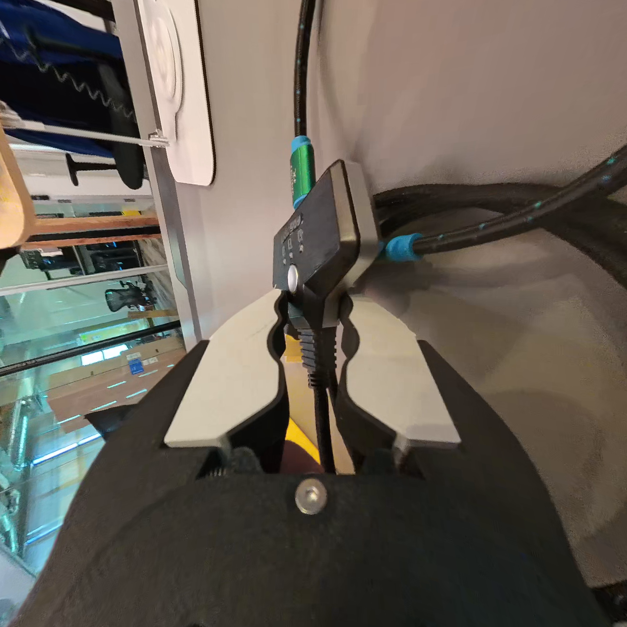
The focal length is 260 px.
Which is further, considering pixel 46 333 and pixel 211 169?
pixel 46 333

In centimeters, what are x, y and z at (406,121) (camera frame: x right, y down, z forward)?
(3.9, -8.1, 11.1)

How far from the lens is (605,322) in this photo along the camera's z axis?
0.265 feet

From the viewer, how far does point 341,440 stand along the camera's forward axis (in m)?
0.219

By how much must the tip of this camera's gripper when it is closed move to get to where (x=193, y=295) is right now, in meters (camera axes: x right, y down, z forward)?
(-0.224, -0.024, 0.348)

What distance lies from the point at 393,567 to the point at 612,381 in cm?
9.4

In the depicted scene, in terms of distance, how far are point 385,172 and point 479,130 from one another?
0.040 metres

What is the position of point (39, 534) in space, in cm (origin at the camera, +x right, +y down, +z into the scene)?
(-401.8, 323.8, 385.5)

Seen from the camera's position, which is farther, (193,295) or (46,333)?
(46,333)

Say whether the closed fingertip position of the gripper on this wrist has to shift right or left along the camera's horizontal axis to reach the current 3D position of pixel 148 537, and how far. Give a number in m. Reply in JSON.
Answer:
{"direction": "left", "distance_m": 0.028}

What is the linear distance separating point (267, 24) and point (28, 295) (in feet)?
21.653

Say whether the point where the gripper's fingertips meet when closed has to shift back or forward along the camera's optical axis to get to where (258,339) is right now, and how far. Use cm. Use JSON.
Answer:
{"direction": "back", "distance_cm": 5.0}

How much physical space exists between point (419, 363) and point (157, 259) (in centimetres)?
548.3

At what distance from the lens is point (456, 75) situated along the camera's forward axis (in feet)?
0.307

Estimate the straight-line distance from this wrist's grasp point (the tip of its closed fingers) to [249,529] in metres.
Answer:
0.109

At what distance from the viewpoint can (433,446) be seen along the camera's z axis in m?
0.061

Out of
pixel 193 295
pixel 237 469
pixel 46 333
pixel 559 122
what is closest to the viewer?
pixel 237 469

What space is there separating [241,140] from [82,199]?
397.4 cm

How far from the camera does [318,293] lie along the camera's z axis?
0.113 metres

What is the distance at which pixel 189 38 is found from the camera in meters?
0.230

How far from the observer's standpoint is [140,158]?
4.602 ft

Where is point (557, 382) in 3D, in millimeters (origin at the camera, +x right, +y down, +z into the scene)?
(87, 25, 94)

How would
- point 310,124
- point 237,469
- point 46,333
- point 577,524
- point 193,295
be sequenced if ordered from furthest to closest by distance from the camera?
point 46,333 > point 193,295 > point 310,124 > point 577,524 > point 237,469

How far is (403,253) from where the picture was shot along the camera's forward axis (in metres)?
0.103

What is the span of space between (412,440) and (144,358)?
13.245 ft

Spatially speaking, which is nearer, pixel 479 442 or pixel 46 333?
pixel 479 442

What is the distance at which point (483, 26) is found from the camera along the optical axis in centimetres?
8.5
